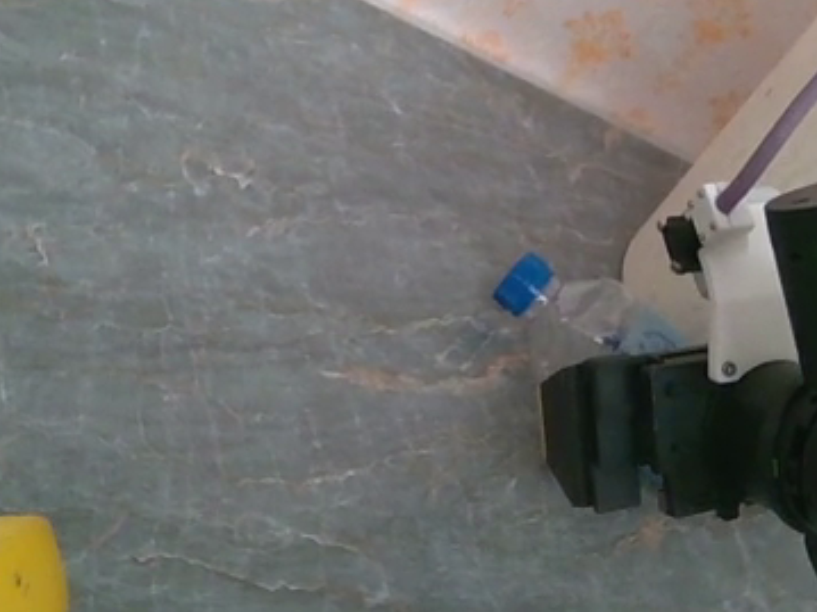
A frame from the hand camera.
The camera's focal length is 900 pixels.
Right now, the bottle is 36.2 cm from the gripper tips.
